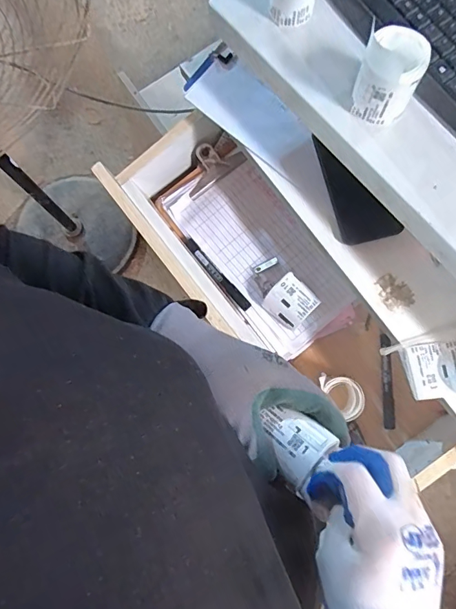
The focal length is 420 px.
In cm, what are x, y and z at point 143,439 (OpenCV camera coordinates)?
(-4.3, 6.9, 21.7)

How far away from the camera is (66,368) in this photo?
211mm

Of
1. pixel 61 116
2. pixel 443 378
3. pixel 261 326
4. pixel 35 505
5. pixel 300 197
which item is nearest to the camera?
pixel 35 505

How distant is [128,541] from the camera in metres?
0.196

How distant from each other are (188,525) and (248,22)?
1.577 feet

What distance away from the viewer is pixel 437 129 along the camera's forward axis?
41.8cm

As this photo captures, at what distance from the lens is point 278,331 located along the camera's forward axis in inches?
24.79

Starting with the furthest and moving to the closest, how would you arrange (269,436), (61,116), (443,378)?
(61,116) → (443,378) → (269,436)

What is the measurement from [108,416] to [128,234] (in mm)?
1364

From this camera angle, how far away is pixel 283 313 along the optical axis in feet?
1.975

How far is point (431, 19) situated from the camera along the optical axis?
0.428 metres

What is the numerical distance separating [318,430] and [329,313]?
30.2 cm

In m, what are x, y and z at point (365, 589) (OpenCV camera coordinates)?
(0.083, 0.172, 0.256)

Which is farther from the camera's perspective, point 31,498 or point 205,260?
point 205,260

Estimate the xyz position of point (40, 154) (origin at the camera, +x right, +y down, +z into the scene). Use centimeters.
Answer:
(-72.2, -57.8, 163.5)

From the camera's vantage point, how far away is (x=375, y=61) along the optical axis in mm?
364

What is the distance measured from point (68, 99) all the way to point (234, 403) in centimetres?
163.8

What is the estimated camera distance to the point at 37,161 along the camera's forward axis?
1.629m

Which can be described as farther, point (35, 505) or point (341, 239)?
point (341, 239)

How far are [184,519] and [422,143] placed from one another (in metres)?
0.398

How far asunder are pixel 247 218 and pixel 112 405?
48.8cm

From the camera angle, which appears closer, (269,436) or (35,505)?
(35,505)

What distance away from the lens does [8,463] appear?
18.4 cm
